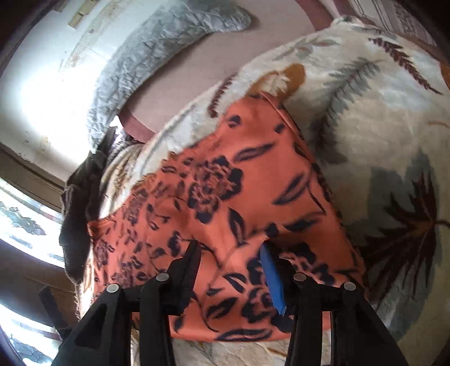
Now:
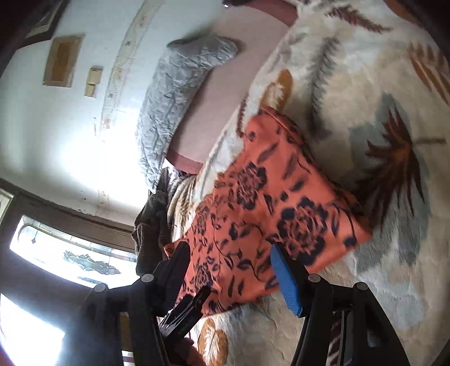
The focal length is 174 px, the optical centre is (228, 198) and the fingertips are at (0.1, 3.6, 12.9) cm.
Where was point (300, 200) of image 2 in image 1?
[296, 244]
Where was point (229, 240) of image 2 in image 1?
[167, 253]
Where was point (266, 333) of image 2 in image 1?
out of view
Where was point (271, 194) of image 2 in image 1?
[243, 215]
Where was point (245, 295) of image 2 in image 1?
[182, 332]
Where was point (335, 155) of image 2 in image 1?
[345, 192]
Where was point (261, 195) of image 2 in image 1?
[225, 208]
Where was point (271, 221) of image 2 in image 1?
[236, 253]
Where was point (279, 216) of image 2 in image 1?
[253, 253]
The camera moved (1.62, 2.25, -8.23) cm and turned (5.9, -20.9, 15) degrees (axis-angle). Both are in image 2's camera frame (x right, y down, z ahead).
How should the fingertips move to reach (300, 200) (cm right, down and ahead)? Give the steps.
In image 1: (296, 244)
Lens distortion: small
Corrected for the turn = (296, 244) rotated by (-5.9, 20.9, -15) degrees = (407, 244)
Parallax in x = 407 - 300 = 107 px
Pixels from centre = 407 - 228 = 179 px
Depth = (focal length * move right - pixels from centre * move ahead) / parallax = (174 * 1.62 - 179 * (-8.23)) / 107 = (281.88 - (-1473.17)) / 107 = 1755.05 / 107 = 16.4 cm
Right of the camera ~ 7.3 cm
Down from the camera ~ 0.1 cm
From the fingertips = (right, down, depth) - fingertips = (7.3, 0.1, 16.4) - (0.1, 3.6, 12.9) = (7.2, -3.5, 3.5) cm
Between the fingers? no
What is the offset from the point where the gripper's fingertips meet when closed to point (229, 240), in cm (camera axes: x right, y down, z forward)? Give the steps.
In image 1: (167, 253)
Lens distortion: too large to triangulate
Depth ~ 26.5 cm
Right of the camera = (x - centre x) * depth / focal length = (229 - 228) * 26.5 / 174 = 0.2 cm
Down from the camera = (y - centre y) * depth / focal length = (240 - 198) * 26.5 / 174 = 6.4 cm
From the fingertips = (right, down, depth) - fingertips = (0.2, 6.4, 26.5) - (0.1, 3.6, 12.9) = (0.1, 2.8, 13.6) cm
Between the fingers? no
